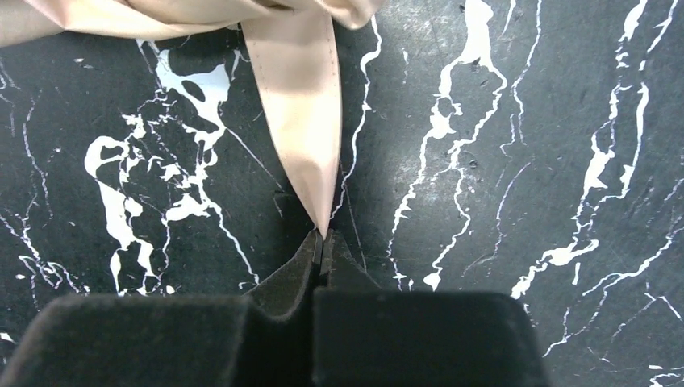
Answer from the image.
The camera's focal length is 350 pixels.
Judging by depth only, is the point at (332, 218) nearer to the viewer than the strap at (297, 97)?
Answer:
Nope.
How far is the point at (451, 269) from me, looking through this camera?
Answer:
Approximately 15.6cm.
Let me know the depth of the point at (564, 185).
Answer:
Approximately 13.9cm.
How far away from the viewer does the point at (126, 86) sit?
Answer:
Approximately 13.1cm.
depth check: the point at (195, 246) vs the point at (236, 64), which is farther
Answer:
The point at (195, 246).
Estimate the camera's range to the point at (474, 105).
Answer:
Approximately 12.9cm.
